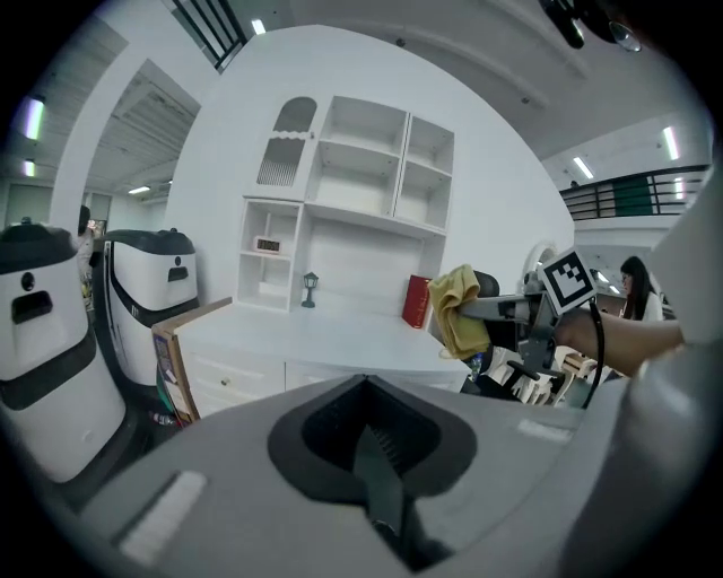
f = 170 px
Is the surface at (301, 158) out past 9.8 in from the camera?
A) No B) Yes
B
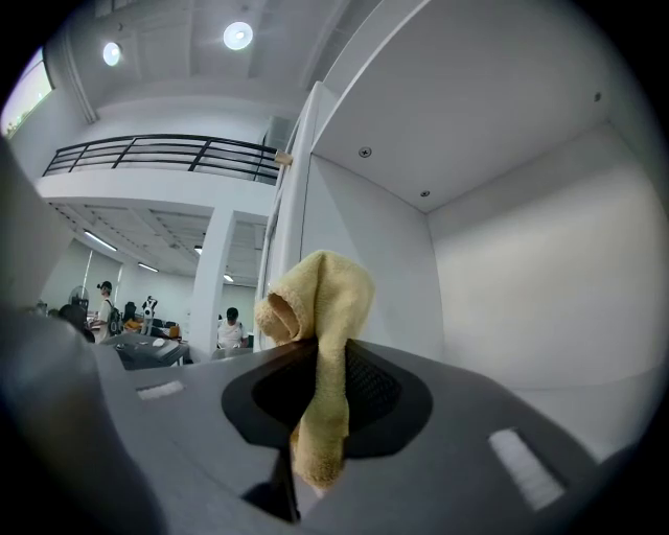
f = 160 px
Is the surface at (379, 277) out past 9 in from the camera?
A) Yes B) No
B
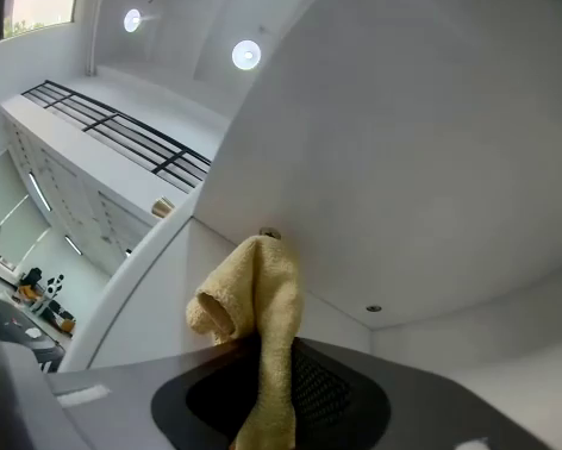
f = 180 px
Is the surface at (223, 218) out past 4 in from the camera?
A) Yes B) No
A
